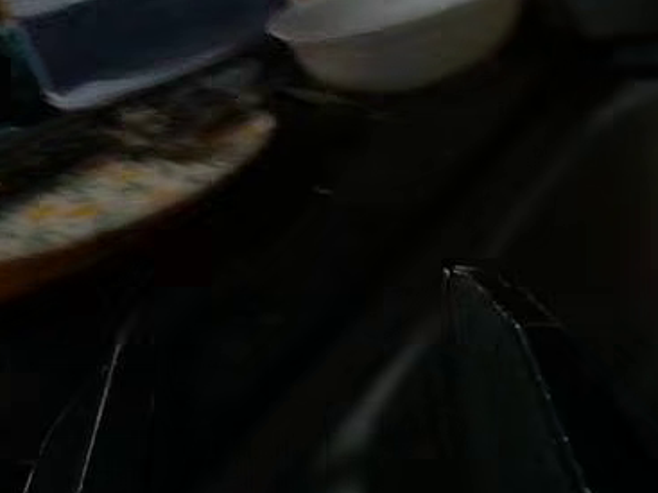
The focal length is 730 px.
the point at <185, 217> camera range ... 0.308 m
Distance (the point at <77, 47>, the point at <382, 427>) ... 0.460 m
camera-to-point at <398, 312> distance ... 0.257 m
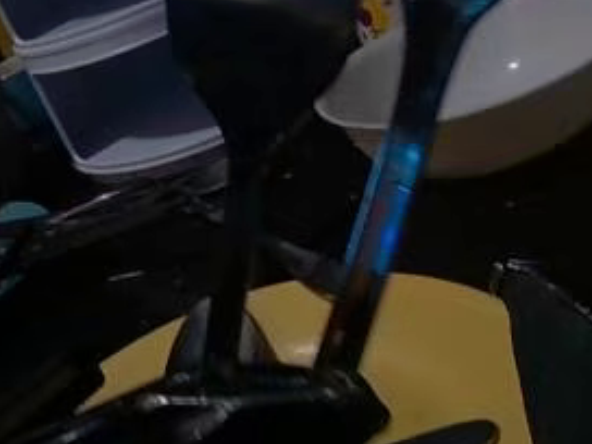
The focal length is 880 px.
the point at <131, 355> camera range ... 0.360 m
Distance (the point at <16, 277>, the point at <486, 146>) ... 0.270 m
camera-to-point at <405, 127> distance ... 0.122 m
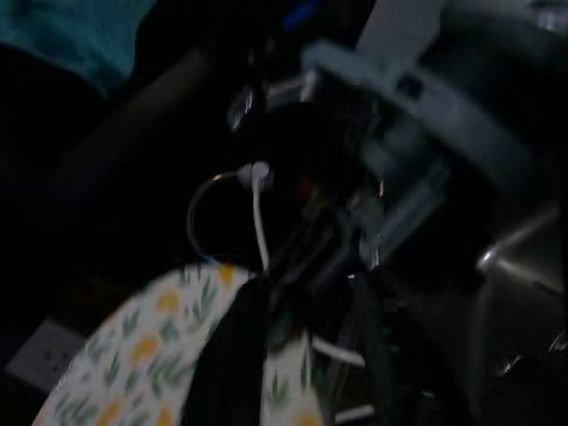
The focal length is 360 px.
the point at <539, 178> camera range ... 0.111 m
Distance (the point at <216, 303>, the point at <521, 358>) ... 0.438 m
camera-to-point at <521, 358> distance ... 0.444 m
